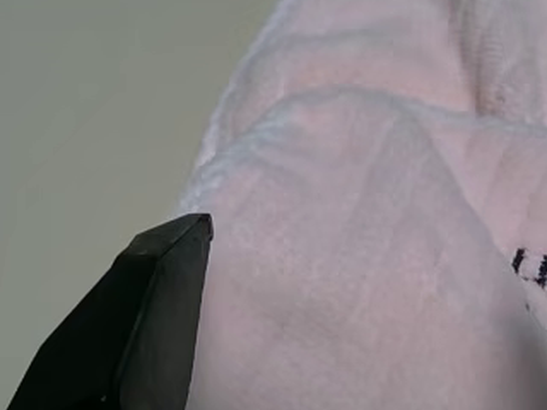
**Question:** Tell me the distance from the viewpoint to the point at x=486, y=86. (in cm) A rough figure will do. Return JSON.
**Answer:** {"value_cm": 25}

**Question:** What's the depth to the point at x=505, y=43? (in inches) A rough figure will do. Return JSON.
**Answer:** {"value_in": 10}

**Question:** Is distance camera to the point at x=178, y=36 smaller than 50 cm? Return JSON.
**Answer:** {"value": true}

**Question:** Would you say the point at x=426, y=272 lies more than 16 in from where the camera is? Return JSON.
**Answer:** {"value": false}

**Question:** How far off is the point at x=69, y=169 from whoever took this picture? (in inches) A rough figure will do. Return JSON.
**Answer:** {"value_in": 9}

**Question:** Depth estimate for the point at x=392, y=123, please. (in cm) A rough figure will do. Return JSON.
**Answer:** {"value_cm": 20}

